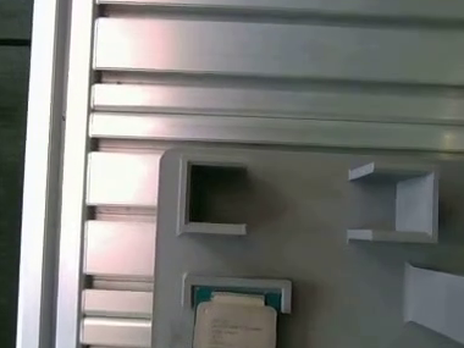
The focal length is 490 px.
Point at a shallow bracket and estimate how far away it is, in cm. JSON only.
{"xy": [397, 193], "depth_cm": 27.2}
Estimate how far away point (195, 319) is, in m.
0.257
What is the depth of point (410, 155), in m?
0.282
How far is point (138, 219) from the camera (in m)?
0.284
